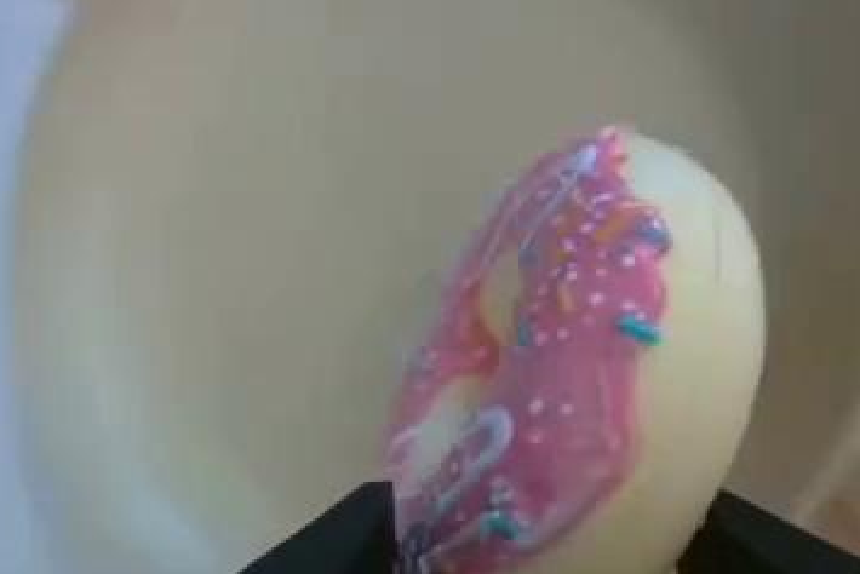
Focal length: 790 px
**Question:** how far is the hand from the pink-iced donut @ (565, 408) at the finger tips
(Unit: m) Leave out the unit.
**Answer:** 0.030

